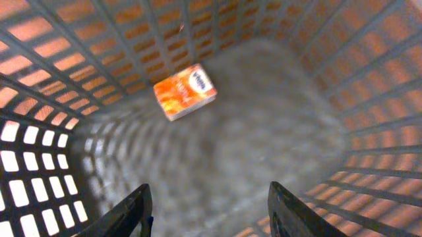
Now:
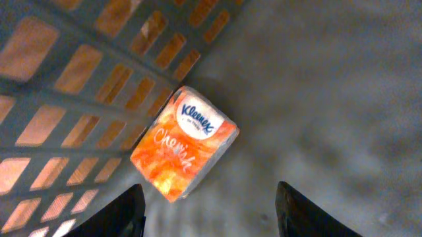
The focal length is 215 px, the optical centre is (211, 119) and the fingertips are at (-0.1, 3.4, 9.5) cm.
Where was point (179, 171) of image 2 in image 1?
[180, 102]
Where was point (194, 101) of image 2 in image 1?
[201, 72]
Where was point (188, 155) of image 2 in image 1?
[188, 96]
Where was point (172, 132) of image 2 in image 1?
[183, 82]
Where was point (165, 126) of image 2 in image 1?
[181, 78]
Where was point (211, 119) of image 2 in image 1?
[207, 84]
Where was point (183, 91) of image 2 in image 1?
[198, 65]
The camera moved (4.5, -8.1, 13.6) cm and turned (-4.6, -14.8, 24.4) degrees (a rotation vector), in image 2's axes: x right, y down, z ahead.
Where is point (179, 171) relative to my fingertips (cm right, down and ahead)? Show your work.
In image 1: (180, 102)
Lens distortion: small
Corrected for the turn = (180, 102) rotated by (4.6, 14.8, -24.4) degrees = (226, 88)
Shift in y = 88 − 171 = -83 px
Pixels from centre = 88 − 119 = -31 px
Depth = (focal length × move down − pixels from centre × move ahead) ÷ shift = (215 × (-8.1) − (-31) × 13.6) ÷ (-83) = (-1741.5 − (-421.6)) ÷ (-83) = -1319.9 ÷ (-83) = 15.9 cm
Right of the camera = (x − centre x) × depth ÷ focal length = (179 − 211) × 15.9 ÷ 215 = -2.4 cm
Down from the camera = (y − centre y) × depth ÷ focal length = (171 − 119) × 15.9 ÷ 215 = 3.8 cm
Offset = (right, down, depth) − fingertips = (-2.4, 3.8, 15.9) − (-0.1, 3.4, 9.5) = (-2.3, 0.4, 6.4) cm
Would the fingertips close on that exact spot? no
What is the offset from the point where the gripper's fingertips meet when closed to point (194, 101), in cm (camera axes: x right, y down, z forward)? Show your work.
In image 1: (201, 72)
Lens distortion: small
Corrected for the turn = (201, 72) rotated by (4.6, 14.8, -24.4) degrees = (233, 50)
Shift in y = 50 − 101 = -51 px
Pixels from centre = 50 − 119 = -69 px
Depth = (focal length × move down − pixels from centre × move ahead) ÷ shift = (215 × (-8.1) − (-69) × 13.6) ÷ (-51) = (-1741.5 − (-938.4)) ÷ (-51) = -803.1 ÷ (-51) = 15.7 cm
Right of the camera = (x − centre x) × depth ÷ focal length = (194 − 211) × 15.7 ÷ 215 = -1.2 cm
Down from the camera = (y − centre y) × depth ÷ focal length = (101 − 119) × 15.7 ÷ 215 = -1.3 cm
Offset = (right, down, depth) − fingertips = (-1.2, -1.3, 15.7) − (-0.1, 3.4, 9.5) = (-1.1, -4.7, 6.2) cm
Would the fingertips close on that exact spot? no
